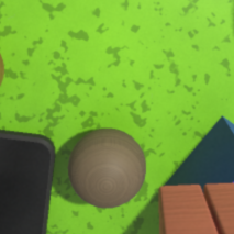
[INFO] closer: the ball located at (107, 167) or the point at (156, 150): ball located at (107, 167)
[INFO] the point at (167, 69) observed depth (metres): 0.248
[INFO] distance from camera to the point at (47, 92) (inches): 9.9
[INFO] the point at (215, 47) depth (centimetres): 24.4
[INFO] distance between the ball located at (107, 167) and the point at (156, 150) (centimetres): 4.7
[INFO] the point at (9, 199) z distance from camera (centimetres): 26.5
